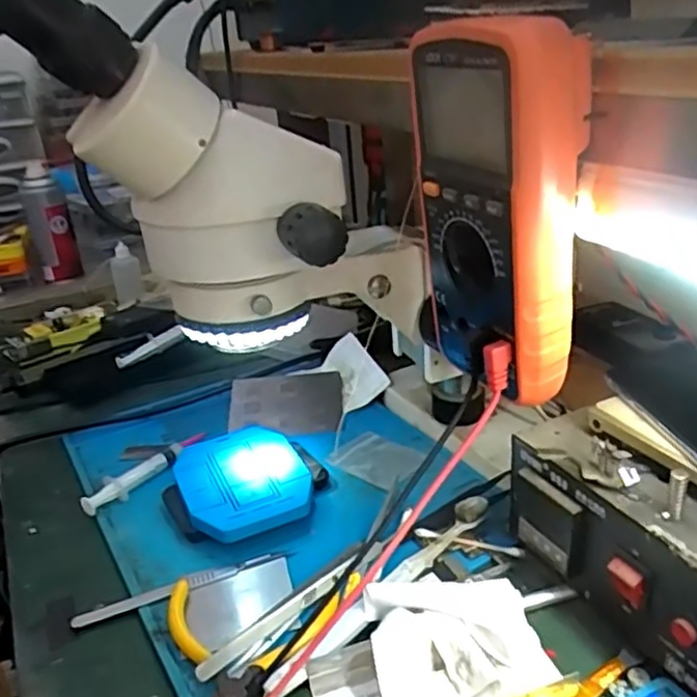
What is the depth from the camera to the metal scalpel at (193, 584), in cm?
43.1
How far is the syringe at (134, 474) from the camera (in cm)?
53.8
